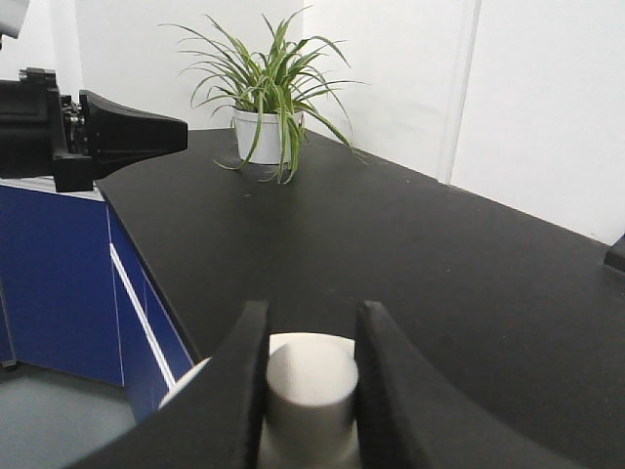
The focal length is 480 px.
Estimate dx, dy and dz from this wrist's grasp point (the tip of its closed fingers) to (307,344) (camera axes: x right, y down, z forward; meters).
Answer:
(-0.002, 0.002, 0.002)

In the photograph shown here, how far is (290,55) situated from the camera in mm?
1131

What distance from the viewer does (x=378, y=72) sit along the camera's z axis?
1.36 m

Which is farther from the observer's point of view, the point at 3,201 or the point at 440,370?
the point at 3,201

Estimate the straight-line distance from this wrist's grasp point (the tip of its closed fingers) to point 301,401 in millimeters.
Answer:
16

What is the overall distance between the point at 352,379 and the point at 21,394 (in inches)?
69.76

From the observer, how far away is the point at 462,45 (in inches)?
43.45

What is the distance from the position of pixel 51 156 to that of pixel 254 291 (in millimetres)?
384

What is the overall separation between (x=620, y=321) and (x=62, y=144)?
26.89 inches

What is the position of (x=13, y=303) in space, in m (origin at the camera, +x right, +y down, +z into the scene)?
(-0.872, 0.248, 1.408)

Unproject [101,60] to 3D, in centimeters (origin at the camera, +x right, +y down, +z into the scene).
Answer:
(-60.7, -45.5, 138.7)

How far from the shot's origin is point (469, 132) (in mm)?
1126

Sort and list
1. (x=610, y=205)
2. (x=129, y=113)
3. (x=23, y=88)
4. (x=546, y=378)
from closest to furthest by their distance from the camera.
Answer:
(x=23, y=88), (x=129, y=113), (x=546, y=378), (x=610, y=205)

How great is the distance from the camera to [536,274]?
75.7 centimetres

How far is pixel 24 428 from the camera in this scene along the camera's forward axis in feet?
4.61

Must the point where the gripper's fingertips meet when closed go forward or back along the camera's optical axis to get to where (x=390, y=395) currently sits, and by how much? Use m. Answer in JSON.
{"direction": "back", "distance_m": 0.037}

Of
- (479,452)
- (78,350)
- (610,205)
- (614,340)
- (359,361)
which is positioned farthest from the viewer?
(78,350)

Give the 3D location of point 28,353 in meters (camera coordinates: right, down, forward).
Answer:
(-0.862, 0.410, 1.468)

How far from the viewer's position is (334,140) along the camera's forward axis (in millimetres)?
1588

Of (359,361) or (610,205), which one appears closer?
(359,361)

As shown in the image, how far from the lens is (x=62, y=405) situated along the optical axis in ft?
4.92

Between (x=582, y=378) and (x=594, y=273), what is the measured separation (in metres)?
0.30

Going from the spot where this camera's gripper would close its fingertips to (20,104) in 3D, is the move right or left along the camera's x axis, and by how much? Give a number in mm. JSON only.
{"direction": "left", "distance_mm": 183}

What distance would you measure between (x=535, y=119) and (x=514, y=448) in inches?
40.58

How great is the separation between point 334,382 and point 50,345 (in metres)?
1.57

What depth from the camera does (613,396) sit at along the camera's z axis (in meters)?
0.50

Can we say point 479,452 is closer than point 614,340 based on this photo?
Yes
